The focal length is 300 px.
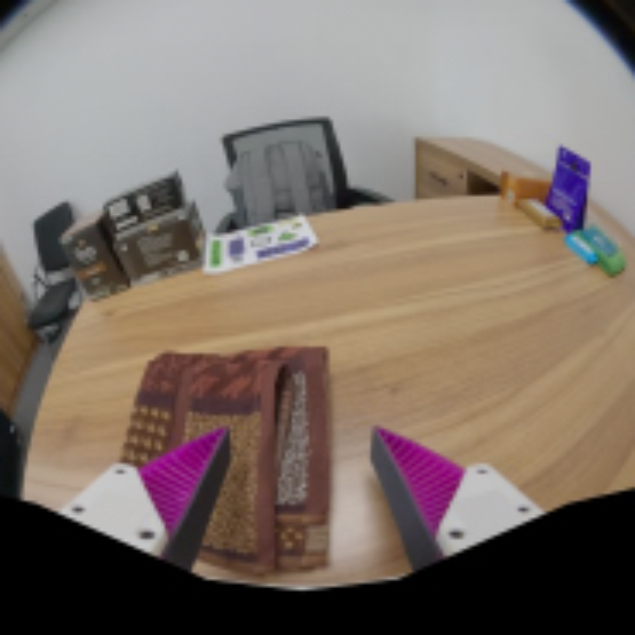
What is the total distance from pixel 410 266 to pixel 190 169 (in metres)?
1.42

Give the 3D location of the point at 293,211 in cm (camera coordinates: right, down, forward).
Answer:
(-7.2, -32.9, 88.6)

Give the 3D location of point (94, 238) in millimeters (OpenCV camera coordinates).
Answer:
(-368, -133, 383)

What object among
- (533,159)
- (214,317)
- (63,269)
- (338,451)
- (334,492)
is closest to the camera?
(334,492)

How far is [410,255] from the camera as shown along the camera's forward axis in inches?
17.38

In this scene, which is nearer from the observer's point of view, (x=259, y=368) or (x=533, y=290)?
(x=259, y=368)

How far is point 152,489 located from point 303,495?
5.15 inches

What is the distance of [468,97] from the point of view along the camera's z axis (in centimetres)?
115.7

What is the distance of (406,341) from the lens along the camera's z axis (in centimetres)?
32.1

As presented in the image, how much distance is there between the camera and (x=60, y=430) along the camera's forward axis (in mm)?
255

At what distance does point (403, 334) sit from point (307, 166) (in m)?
0.77

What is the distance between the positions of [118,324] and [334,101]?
1540 mm

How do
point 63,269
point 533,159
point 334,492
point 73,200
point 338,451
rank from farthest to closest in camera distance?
point 63,269, point 73,200, point 533,159, point 338,451, point 334,492

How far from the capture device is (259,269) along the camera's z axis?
0.45m

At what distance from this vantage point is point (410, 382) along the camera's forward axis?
0.927 ft

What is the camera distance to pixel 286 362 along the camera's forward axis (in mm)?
269

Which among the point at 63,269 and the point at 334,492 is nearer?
the point at 334,492

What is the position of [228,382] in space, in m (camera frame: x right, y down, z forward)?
(-0.076, 0.056, 0.245)

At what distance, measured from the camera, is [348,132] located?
1435 mm

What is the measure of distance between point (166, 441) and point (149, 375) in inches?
2.89

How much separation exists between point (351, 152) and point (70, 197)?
168.1 centimetres

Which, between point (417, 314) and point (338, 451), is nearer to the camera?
point (338, 451)

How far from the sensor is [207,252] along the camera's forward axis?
20.29 inches
